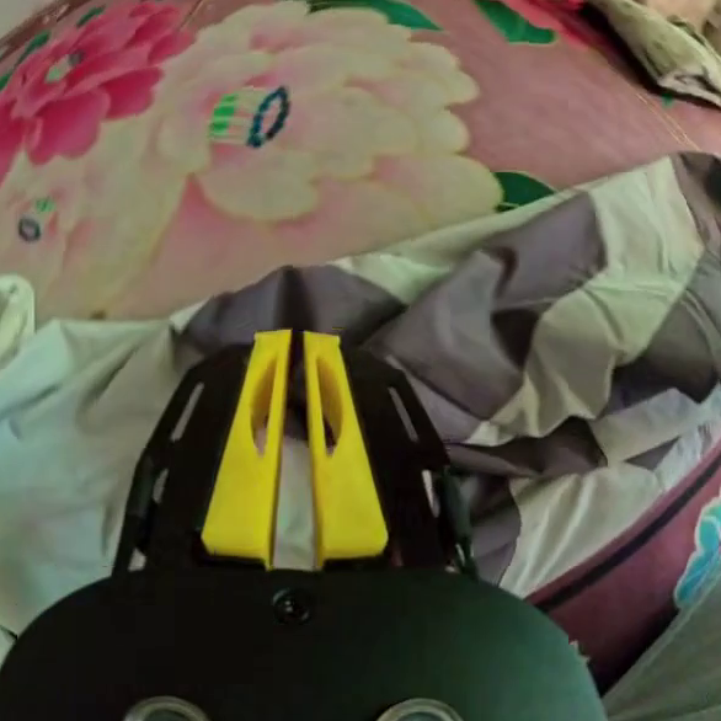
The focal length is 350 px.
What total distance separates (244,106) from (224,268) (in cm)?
24.4

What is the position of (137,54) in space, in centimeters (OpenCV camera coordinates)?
(-38.4, -56.4, 38.6)

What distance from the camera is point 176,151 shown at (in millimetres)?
337

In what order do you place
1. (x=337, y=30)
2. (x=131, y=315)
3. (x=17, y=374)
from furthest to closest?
(x=337, y=30) → (x=131, y=315) → (x=17, y=374)

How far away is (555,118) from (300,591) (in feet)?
1.83

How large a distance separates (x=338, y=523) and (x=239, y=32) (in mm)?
690

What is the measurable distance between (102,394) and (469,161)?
0.44 metres

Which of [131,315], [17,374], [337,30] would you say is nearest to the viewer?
[17,374]

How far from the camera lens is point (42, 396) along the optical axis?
22.2 cm

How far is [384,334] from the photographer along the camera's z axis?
22.3cm

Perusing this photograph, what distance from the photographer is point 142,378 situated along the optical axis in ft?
0.80

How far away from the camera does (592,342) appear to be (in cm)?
22.7

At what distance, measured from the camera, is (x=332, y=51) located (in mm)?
379

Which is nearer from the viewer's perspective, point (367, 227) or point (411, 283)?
point (411, 283)

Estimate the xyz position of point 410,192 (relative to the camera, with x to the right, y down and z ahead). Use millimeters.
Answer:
(55, -169, 329)

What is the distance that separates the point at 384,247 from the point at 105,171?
0.38 metres

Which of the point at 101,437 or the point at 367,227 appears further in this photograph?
the point at 367,227

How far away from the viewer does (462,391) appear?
0.768 ft

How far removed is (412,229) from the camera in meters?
0.32

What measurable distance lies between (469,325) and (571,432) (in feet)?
0.39

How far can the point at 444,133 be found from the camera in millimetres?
349

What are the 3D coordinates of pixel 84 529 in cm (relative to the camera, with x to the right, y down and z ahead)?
(-21.0, 14.0, 19.7)
